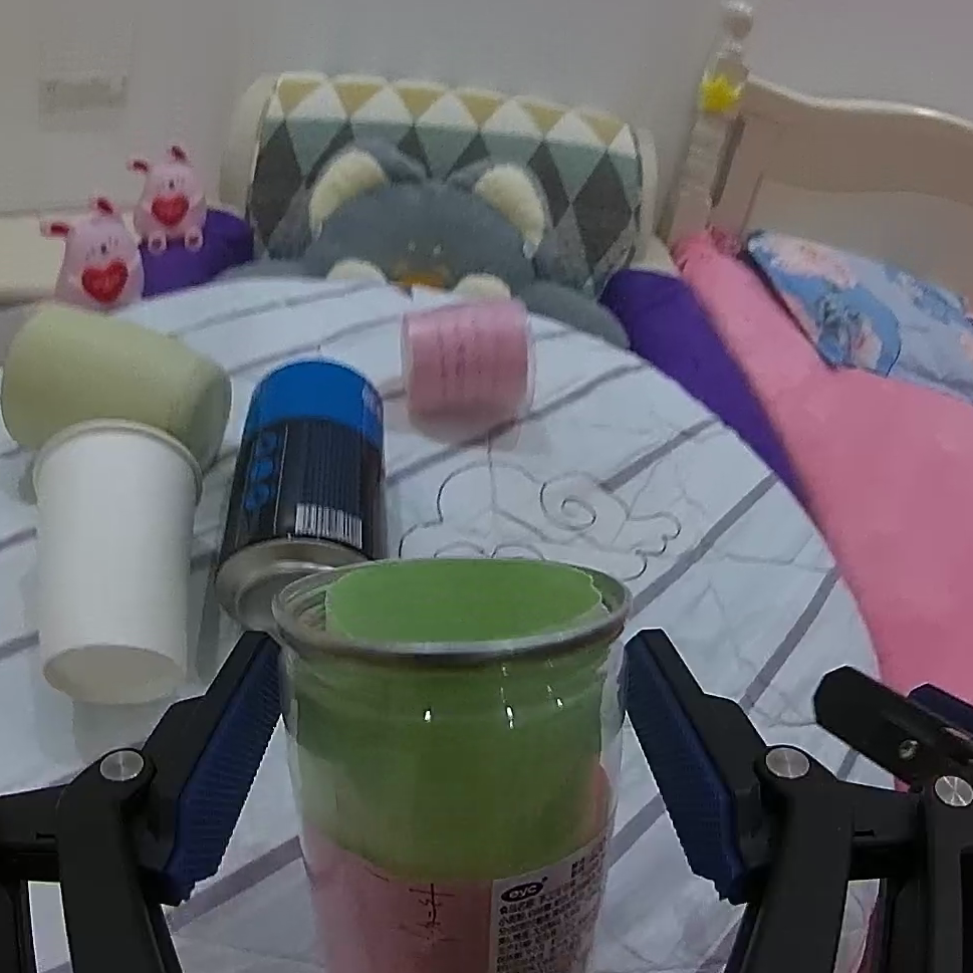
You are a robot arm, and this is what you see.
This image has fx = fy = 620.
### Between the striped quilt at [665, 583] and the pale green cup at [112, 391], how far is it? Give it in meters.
0.269 m or so.

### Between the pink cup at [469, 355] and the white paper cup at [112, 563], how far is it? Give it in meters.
0.209 m or so.

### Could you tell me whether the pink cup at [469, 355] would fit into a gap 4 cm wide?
No

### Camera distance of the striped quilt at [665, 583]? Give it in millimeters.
That's 279 mm.

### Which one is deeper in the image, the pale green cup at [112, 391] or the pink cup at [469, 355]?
The pink cup is further away.

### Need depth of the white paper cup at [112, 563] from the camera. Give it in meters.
Somewhere near 0.180 m.

